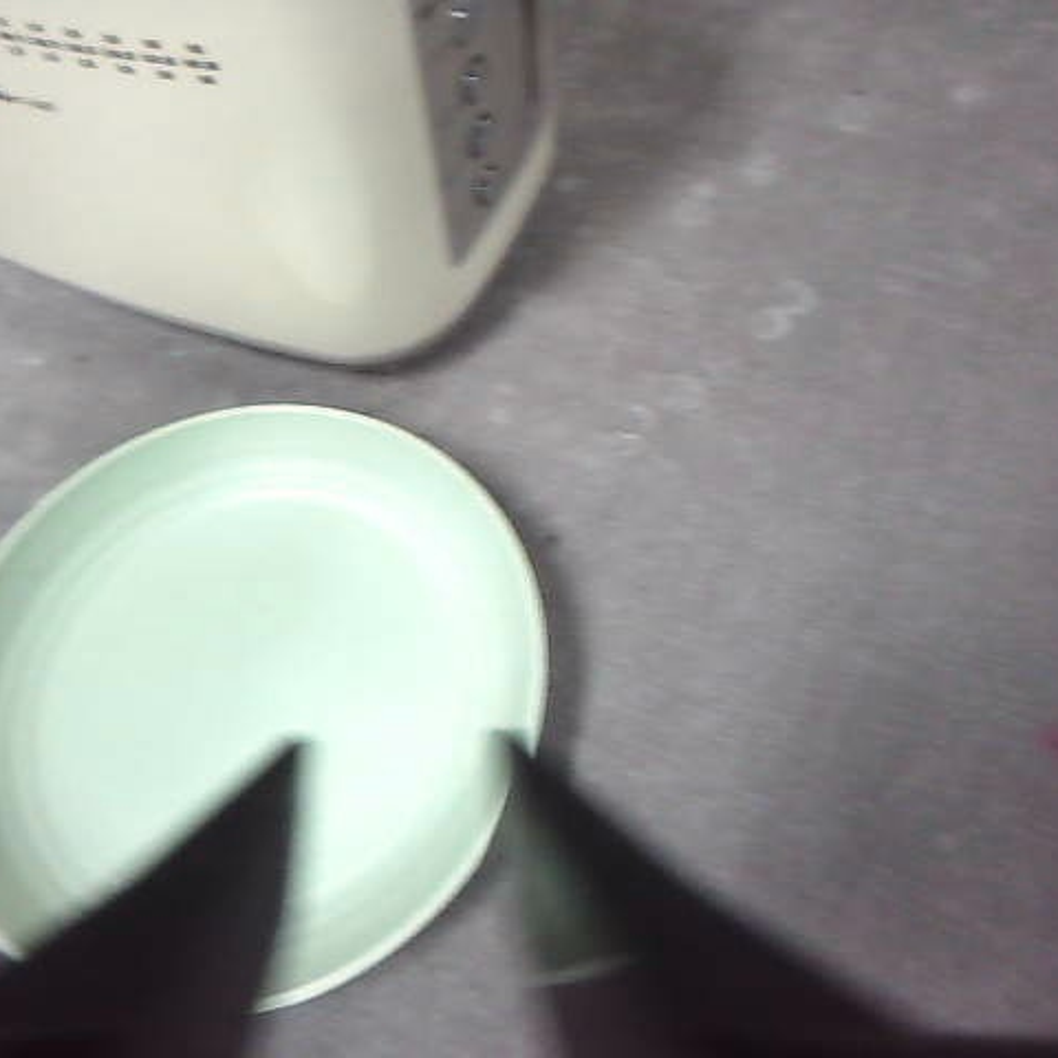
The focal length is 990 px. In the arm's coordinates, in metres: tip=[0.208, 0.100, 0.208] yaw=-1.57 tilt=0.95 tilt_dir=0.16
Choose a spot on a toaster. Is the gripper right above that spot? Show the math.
Toaster: pixel (305, 177)
Where the gripper would land: (542, 985)
Offset right in the image ≈ -0.045 m
Offset up in the image ≈ 0.202 m
Image right, in the arm's axes = (cos(yaw), sin(yaw)) = (cos(-1.57), sin(-1.57)) = (0.001, -1.000)
Image up, in the arm's axes = (-sin(yaw), cos(yaw)) = (1.000, 0.001)
Move = offset right × image right + offset up × image up = -0.045 × (0.001, -1.000) + 0.202 × (1.000, 0.001) = (0.202, 0.045) m
Target = tip + move = (0.208, 0.100) + (0.202, 0.045) = (0.410, 0.145) m
Length of the move = √(0.202² + 0.045²) = 0.207 m
Lined up (within 0.02 m)? 0.207 ≥ 0.02, so no
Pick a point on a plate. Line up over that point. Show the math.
Plate: pixel (256, 578)
Where the gripper would land: (542, 985)
Offset right in the image ≈ -0.090 m
Offset up in the image ≈ 0.131 m
Image right, in the arm's axes = (cos(yaw), sin(yaw)) = (cos(-1.57), sin(-1.57)) = (0.001, -1.000)
Image up, in the arm's axes = (-sin(yaw), cos(yaw)) = (1.000, 0.001)
Move = offset right × image right + offset up × image up = -0.090 × (0.001, -1.000) + 0.131 × (1.000, 0.001) = (0.131, 0.090) m
Target = tip + move = (0.208, 0.100) + (0.131, 0.090) = (0.339, 0.190) m
Length of the move = √(0.131² + 0.090²) = 0.159 m
Lined up already (within 0.02 m)? 0.159 ≥ 0.02, so no
